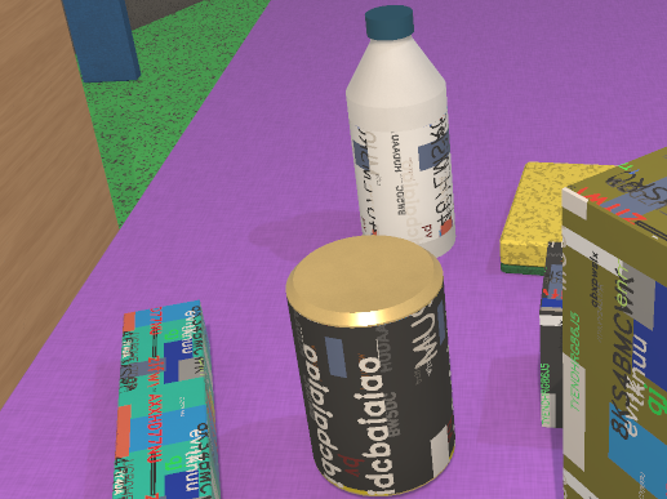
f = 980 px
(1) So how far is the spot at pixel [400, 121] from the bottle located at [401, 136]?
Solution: ~10 mm.
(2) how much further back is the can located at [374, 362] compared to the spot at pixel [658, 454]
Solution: ~116 mm.
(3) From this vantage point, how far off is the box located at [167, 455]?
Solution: ~479 mm.
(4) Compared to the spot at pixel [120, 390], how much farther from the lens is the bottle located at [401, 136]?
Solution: ~88 mm.
